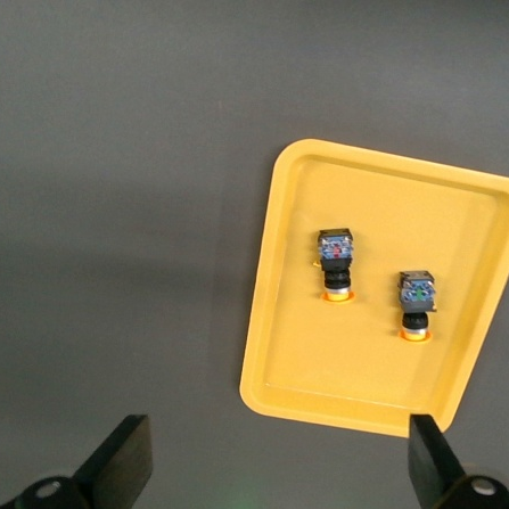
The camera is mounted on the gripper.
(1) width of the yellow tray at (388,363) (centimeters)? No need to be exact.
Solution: About 27cm, judging by the image.
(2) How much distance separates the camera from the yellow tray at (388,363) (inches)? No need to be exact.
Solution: The yellow tray at (388,363) sits about 21in away.
